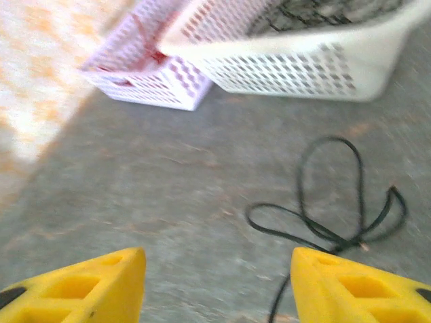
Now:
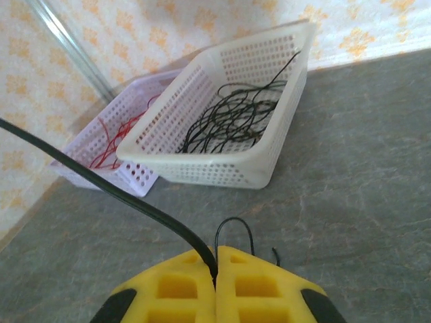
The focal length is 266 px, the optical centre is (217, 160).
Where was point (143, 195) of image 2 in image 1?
[192, 108]
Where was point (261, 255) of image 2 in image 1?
[371, 194]
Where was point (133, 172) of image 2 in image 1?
[180, 77]
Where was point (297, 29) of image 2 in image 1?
out of view
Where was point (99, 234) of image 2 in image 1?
[140, 153]
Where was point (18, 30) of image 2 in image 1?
out of view
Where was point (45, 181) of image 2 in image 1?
[78, 94]
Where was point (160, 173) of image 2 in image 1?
[215, 78]
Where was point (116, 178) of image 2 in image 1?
[159, 84]
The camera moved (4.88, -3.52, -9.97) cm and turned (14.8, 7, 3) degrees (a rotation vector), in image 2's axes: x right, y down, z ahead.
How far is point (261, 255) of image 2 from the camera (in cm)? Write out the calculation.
In image 1: (371, 194)
Lens distortion: small
With the camera's turn undone = (371, 194) rotated by (-14.8, -7, -3) degrees = (342, 256)
Parallax in x = 342 − 261 = 81 px
Pixels from centre = 342 − 217 = 125 px
Depth = (focal length × move right − pixels from centre × move ahead) ÷ parallax = (266 × 4.88 − 125 × (-9.97)) ÷ 81 = (1298.08 − (-1246.25)) ÷ 81 = 2544.33 ÷ 81 = 31.4 cm
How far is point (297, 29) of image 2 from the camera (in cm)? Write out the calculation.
In image 1: out of view, so can't triangulate
Depth ≈ 48.3 cm
